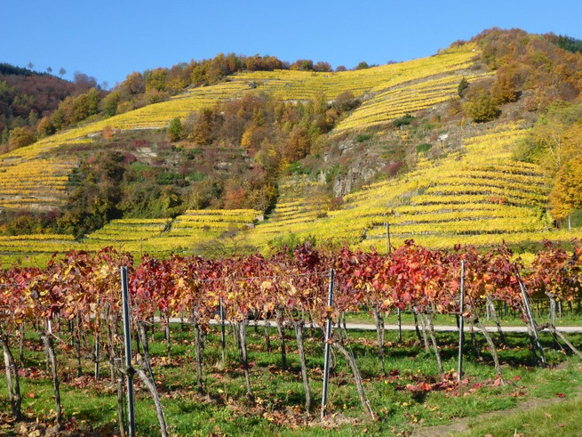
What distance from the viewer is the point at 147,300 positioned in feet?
36.8

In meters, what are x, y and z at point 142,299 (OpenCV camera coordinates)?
(-3.29, 1.79, 10.86)

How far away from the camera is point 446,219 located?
3955 cm

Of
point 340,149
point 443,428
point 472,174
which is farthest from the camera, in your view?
point 340,149

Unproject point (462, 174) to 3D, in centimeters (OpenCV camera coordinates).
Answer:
(1599, -406, 4533)

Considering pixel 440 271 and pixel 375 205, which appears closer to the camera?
pixel 440 271

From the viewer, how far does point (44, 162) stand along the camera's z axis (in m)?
78.2

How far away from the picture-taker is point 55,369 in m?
8.73

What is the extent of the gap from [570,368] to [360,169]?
51.1 metres

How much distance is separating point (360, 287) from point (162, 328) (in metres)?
11.4

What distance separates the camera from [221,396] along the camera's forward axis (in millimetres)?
10415

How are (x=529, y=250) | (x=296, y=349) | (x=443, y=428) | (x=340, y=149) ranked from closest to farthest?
(x=443, y=428)
(x=296, y=349)
(x=529, y=250)
(x=340, y=149)

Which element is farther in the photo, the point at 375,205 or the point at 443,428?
the point at 375,205

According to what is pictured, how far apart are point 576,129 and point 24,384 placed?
161 feet

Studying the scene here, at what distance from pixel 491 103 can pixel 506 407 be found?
189ft

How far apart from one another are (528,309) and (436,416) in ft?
15.9

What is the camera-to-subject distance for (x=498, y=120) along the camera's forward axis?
5898cm

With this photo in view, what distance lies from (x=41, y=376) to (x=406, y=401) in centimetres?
918

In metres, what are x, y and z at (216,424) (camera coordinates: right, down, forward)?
(-1.28, 3.53, 8.41)

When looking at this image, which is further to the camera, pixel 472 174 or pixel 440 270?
pixel 472 174

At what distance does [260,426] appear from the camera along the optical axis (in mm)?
8334

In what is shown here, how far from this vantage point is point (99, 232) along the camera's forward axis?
60.6 meters

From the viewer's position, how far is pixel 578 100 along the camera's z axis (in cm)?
5772
